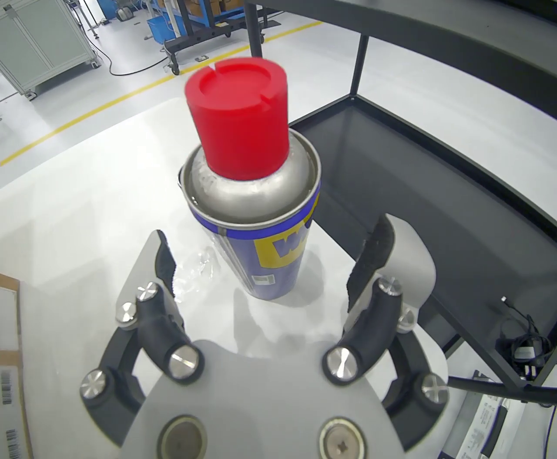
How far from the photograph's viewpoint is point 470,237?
417 mm

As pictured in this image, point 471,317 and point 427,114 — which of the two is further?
point 427,114

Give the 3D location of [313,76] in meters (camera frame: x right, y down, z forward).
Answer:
(0.341, -1.103, 1.550)

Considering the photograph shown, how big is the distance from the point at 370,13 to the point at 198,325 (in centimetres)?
37.6

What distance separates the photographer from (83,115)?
1739 mm

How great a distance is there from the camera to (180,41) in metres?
1.853

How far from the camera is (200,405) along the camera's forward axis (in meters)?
0.050

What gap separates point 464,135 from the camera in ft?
3.669

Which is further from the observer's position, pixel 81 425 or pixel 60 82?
pixel 60 82

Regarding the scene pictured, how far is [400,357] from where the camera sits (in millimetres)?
72

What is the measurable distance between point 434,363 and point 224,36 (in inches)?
119.81

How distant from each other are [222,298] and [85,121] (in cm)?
229.9

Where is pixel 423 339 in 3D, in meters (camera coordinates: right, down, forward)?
(0.143, 0.111, 0.179)

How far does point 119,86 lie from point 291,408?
2743mm

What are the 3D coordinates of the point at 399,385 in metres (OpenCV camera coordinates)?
(0.045, 0.057, 0.066)

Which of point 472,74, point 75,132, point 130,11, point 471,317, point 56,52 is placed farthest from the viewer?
point 130,11

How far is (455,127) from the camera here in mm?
1159

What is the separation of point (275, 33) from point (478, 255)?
2643 mm

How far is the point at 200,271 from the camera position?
9.07 inches

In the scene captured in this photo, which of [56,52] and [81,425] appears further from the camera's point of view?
[56,52]

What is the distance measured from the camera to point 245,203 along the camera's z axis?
80 mm

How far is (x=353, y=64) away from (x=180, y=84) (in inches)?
57.31

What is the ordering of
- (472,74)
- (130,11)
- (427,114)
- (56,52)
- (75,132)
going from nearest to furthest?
1. (472,74)
2. (427,114)
3. (75,132)
4. (56,52)
5. (130,11)
